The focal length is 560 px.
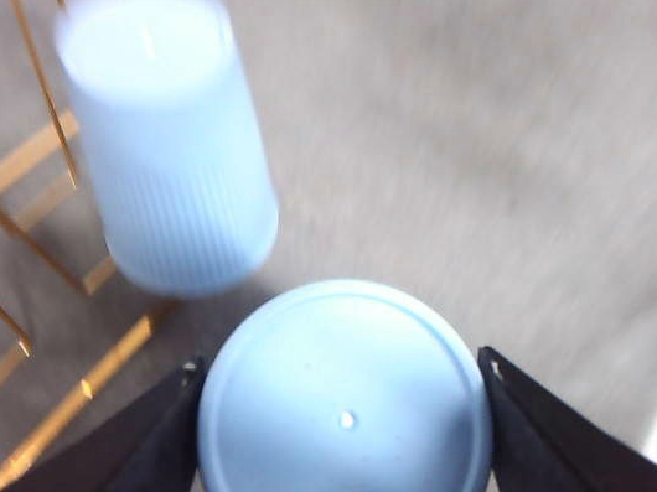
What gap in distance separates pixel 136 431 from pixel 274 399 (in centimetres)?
2.6

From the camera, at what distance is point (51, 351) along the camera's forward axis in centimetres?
28.8

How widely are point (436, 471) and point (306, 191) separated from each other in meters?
0.259

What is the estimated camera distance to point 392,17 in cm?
42.8

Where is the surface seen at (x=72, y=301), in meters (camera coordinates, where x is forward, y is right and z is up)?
(0.300, -0.134, -0.029)

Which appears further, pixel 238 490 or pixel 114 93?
pixel 114 93

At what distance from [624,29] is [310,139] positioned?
0.285 metres

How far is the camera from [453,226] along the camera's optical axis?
13.72 inches

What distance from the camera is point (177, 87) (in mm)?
182

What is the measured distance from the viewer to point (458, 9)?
1.441ft

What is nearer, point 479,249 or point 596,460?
point 596,460

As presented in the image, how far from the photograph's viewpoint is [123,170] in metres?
0.206

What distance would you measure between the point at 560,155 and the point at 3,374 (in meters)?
0.356

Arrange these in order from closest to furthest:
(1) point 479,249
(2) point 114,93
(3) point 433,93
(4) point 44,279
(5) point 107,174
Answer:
(2) point 114,93 < (5) point 107,174 < (4) point 44,279 < (1) point 479,249 < (3) point 433,93

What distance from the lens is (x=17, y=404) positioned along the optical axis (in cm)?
27.5

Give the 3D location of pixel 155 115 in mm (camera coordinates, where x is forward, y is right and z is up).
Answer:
(186, -57, 43)

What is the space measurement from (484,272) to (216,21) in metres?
0.214

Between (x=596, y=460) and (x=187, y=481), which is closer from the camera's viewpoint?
(x=596, y=460)

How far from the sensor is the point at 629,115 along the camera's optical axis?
407 millimetres

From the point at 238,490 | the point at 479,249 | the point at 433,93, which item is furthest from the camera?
the point at 433,93

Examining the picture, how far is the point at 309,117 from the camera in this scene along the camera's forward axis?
0.376 m

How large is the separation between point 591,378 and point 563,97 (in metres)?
0.209

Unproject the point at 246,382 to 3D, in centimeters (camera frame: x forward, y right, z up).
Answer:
(10.8, -1.6, -2.6)
